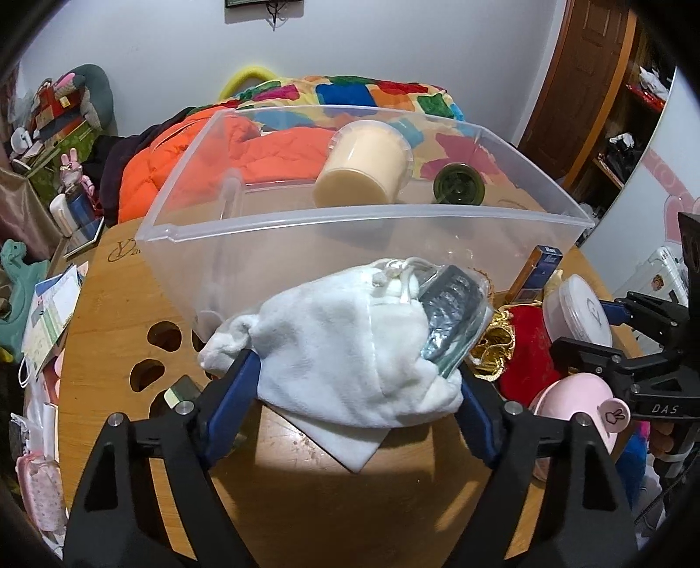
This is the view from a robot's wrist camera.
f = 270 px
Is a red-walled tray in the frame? Nope
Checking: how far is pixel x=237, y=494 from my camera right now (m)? 0.083
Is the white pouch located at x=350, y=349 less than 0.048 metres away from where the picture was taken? Nope
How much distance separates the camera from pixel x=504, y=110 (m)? 1.618
